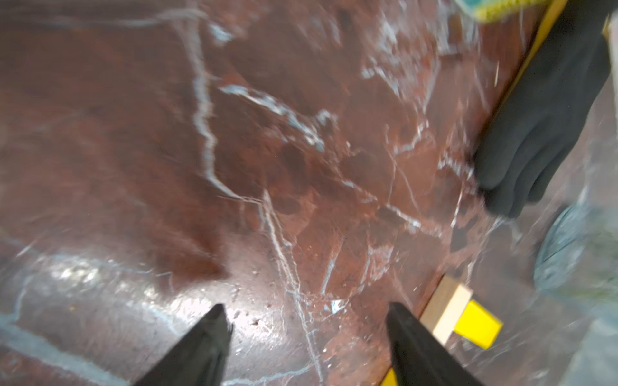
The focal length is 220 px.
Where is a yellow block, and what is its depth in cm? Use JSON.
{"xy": [479, 326], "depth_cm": 21.5}
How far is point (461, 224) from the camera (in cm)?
19.1
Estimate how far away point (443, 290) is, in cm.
18.9
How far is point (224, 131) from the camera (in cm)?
9.7
